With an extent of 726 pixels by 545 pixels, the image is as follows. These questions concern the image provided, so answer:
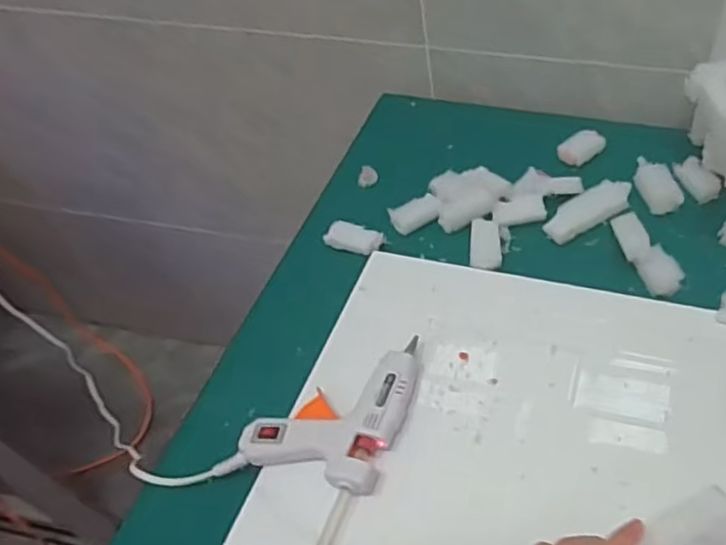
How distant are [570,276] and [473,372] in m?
0.147

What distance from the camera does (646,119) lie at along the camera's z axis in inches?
27.99

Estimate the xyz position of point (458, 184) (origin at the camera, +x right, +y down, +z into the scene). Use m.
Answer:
(0.109, -0.091, 0.690)

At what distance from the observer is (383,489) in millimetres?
486

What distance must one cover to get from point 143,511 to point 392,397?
0.666 ft

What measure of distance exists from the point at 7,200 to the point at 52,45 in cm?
39.1

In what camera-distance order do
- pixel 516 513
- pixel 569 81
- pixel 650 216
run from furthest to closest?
pixel 569 81 → pixel 650 216 → pixel 516 513

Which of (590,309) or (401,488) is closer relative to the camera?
(401,488)

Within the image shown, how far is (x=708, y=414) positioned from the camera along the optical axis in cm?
46.4

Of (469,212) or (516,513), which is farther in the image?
(469,212)

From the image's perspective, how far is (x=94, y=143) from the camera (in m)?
1.427

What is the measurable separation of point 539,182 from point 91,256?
1.196 m

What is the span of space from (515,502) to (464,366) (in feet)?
0.412

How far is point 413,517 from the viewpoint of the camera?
0.472 m

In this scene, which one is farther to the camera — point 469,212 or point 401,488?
point 469,212

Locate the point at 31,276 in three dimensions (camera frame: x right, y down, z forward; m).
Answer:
(-0.666, 0.019, 1.560)

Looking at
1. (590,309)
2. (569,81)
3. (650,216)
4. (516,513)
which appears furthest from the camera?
(569,81)

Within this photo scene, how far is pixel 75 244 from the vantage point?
1.571m

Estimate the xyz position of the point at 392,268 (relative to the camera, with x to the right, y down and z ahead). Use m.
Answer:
(0.036, -0.001, 0.632)

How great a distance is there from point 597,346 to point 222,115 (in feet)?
2.413

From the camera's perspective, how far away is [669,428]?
1.532ft

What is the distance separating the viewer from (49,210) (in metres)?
1.510

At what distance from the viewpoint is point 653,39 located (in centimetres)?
67.7
